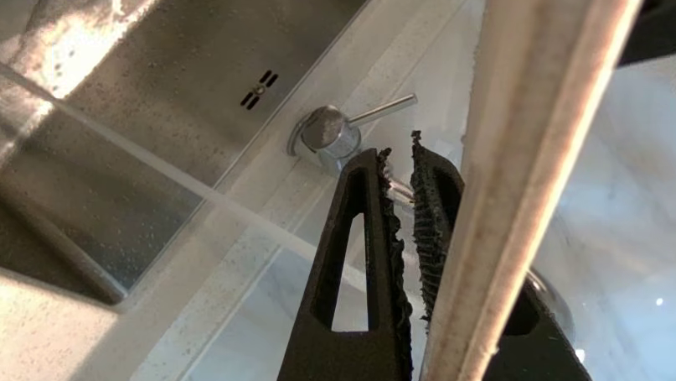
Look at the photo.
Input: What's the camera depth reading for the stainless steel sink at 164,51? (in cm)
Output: 58.1
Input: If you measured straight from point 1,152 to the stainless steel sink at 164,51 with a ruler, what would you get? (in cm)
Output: 18.9
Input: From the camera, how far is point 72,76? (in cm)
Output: 55.9
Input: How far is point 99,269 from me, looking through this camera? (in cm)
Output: 50.8
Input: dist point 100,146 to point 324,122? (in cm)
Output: 22.9
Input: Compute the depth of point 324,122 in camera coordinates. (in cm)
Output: 52.7
